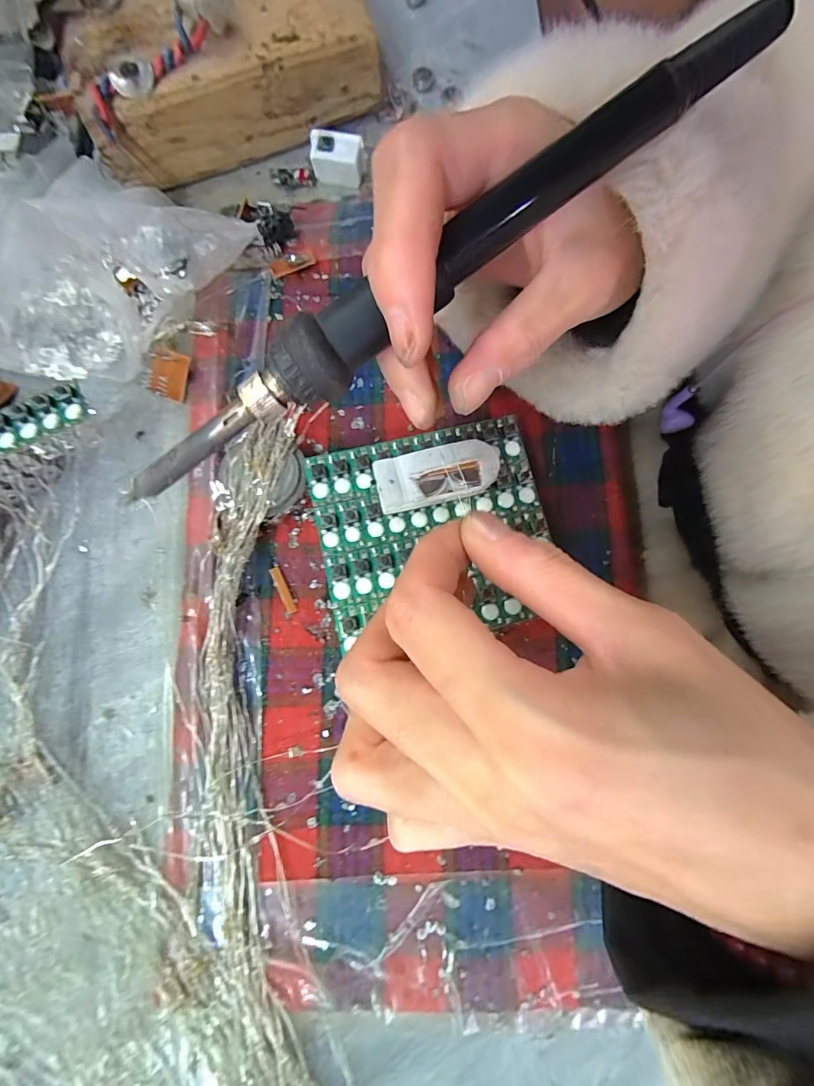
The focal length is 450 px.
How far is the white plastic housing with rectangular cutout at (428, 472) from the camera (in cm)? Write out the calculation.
Edge pixels: (376, 490), (500, 460)
Physical size: about 5.3 cm
Size in pixels = sqrt((500 - 376)^2 + (490 - 460)^2) = 128 px
Depth = focal length * physical size / size in pixels = 450 * 5.3 / 128 = 18.6 cm
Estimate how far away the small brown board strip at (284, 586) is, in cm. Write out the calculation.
Edge pixels: (272, 566), (294, 613)
Physical size: about 2.3 cm
Size in pixels = sqrt((294 - 272)^2 + (613 - 566)^2) = 52 px
Depth = focal length * physical size / size in pixels = 450 * 2.3 / 52 = 19.9 cm
